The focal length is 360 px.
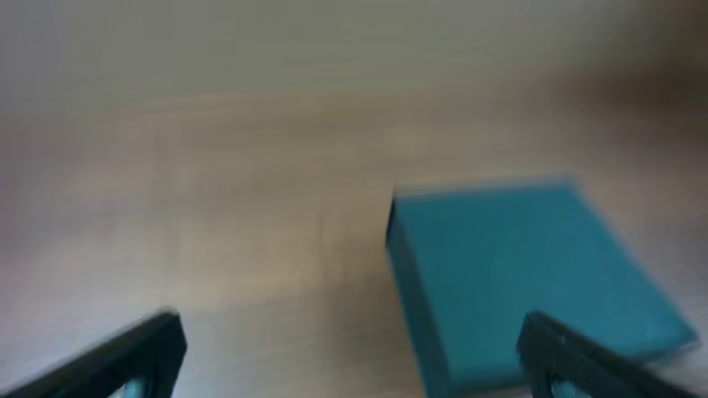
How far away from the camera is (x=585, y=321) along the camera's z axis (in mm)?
270

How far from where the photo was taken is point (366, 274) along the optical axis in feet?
1.276

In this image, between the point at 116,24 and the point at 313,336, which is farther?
the point at 116,24

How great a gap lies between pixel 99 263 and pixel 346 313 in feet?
0.896

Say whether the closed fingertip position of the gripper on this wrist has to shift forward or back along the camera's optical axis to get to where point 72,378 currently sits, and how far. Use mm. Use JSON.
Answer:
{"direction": "back", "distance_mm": 36}

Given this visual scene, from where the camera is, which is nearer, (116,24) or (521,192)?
(521,192)

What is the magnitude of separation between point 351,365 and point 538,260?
0.619 ft

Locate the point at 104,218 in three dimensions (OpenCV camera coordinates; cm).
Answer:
(-30.1, 2.2, 42.9)

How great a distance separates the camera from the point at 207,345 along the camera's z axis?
0.328 metres

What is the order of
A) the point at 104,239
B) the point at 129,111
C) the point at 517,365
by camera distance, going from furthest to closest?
the point at 129,111 > the point at 104,239 > the point at 517,365

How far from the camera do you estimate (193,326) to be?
1.115 ft

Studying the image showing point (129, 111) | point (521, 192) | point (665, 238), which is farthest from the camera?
point (129, 111)

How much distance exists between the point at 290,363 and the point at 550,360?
0.282m

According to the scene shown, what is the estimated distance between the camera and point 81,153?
20.17 inches

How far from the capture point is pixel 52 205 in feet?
1.444

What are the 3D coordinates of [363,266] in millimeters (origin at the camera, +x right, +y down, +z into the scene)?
(10, 74, 396)

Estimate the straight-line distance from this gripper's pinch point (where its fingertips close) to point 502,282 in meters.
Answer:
0.234

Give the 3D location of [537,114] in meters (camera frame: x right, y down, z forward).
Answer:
(0.329, -0.154, 0.643)

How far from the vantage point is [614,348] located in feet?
0.840

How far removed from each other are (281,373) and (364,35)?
1.694 feet

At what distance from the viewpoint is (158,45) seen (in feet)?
1.748

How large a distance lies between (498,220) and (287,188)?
267 mm

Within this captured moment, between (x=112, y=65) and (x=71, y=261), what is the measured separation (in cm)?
31.6

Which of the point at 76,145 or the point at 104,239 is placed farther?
the point at 76,145

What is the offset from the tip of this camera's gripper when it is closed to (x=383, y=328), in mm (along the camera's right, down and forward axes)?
(29, 91, 252)

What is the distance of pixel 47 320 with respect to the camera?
338 mm

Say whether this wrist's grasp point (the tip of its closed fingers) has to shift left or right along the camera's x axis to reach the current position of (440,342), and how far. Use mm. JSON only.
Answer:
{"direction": "right", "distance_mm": 64}
